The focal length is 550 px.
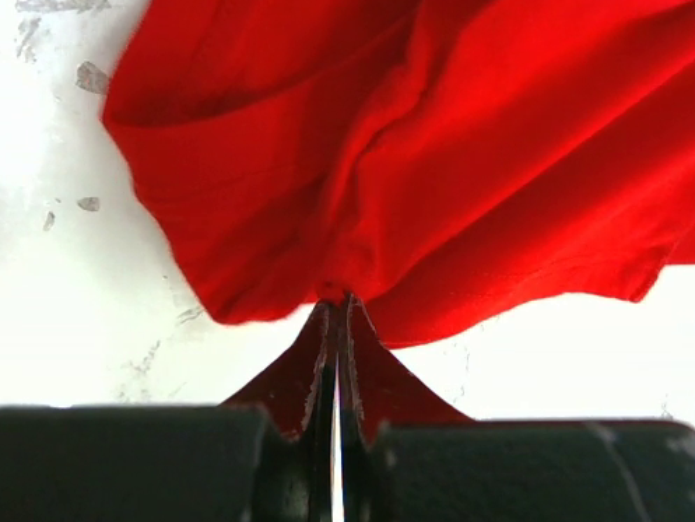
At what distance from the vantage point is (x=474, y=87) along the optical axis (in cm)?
15.6

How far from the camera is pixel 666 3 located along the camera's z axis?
0.159 metres

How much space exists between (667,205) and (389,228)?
0.400 ft

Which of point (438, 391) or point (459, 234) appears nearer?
point (459, 234)

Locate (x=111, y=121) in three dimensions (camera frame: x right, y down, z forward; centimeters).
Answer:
(-5.9, -3.5, 13.5)

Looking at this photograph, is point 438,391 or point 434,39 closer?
point 434,39

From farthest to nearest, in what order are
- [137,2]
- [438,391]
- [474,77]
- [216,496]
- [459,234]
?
[438,391], [459,234], [474,77], [137,2], [216,496]

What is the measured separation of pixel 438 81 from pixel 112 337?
0.126m

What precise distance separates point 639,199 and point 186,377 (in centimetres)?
17.0

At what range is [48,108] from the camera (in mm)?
132

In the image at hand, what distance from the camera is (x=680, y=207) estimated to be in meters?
0.218

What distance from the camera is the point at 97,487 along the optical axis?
3.1 centimetres

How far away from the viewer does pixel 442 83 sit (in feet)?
0.495

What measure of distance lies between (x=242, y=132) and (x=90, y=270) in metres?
0.061

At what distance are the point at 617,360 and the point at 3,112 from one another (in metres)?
0.284

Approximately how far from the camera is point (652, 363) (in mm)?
298

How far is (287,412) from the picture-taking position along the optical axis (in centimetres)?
7.8

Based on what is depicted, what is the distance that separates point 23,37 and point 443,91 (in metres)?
0.106

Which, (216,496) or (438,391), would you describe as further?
(438,391)

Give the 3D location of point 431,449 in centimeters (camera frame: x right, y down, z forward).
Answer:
(0.5, 1.1, 3.3)

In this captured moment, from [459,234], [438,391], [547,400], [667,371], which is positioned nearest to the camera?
[459,234]

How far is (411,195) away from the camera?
17.0 centimetres

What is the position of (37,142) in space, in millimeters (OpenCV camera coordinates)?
(-78, -30, 135)
